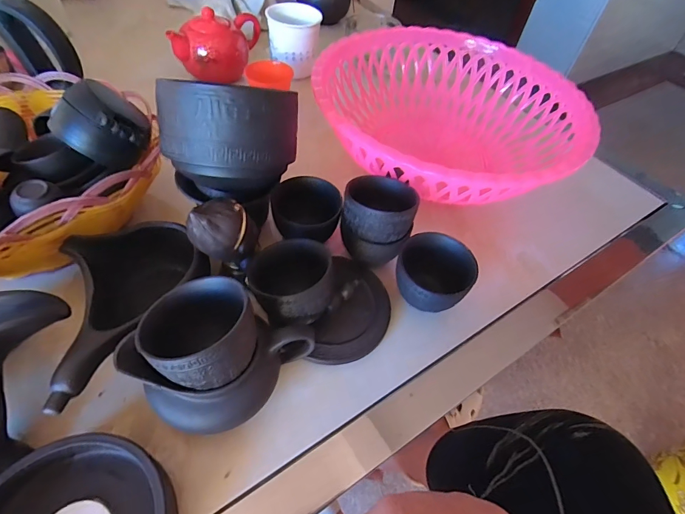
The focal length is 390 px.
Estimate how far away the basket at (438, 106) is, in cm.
39.5
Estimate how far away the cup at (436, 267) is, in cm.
29.6
